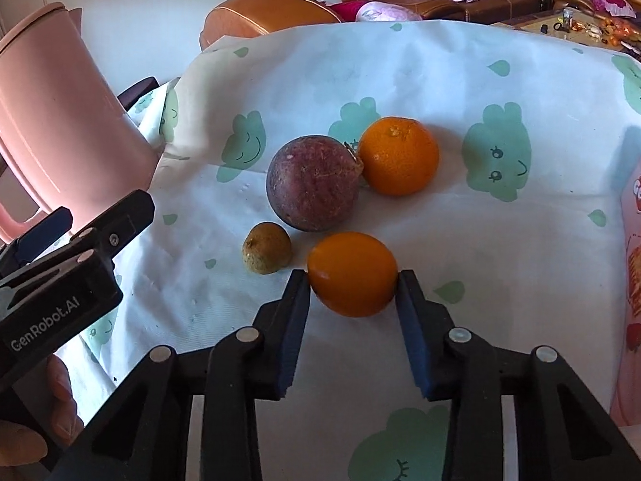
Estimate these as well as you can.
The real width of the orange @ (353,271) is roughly 3.4 cm.
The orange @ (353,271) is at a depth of 11.1 cm.
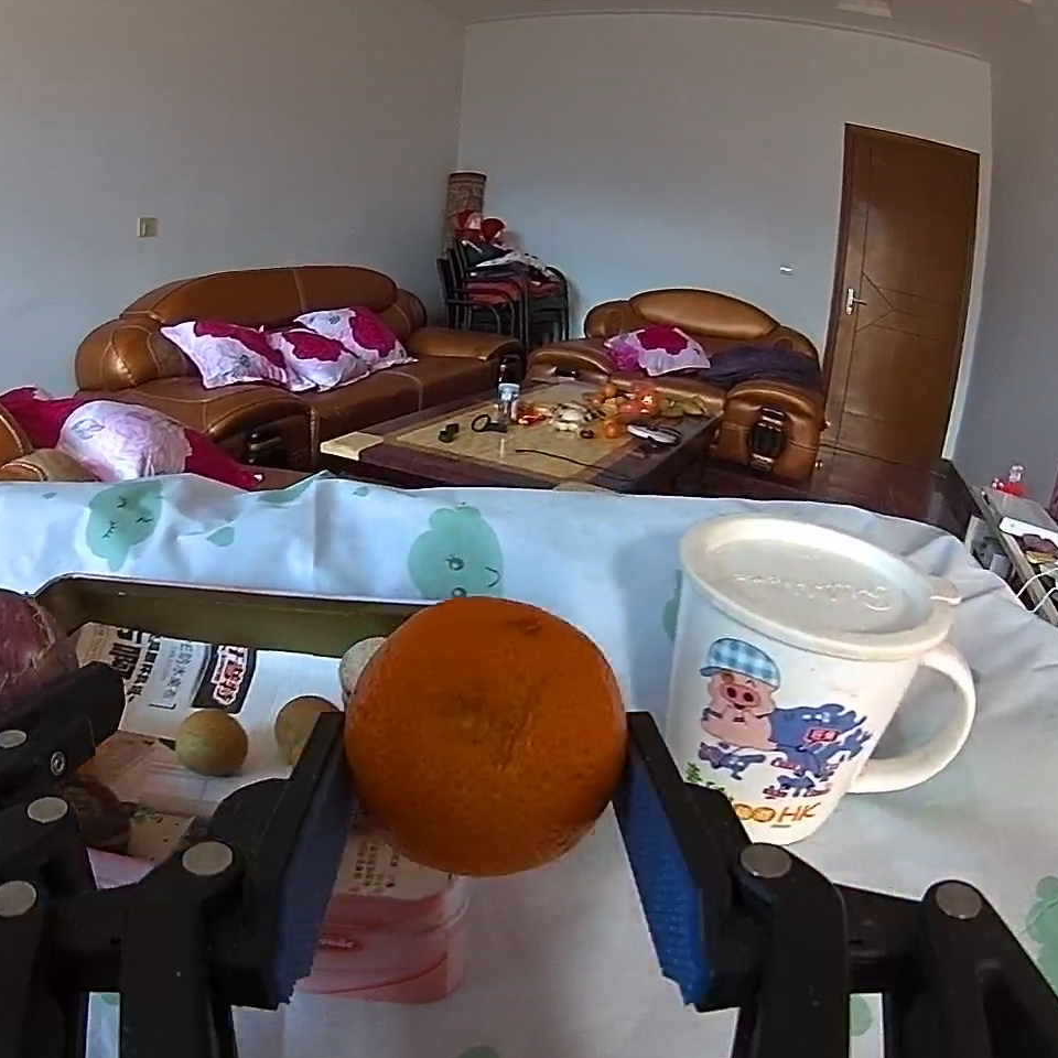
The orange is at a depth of 9.6 cm.
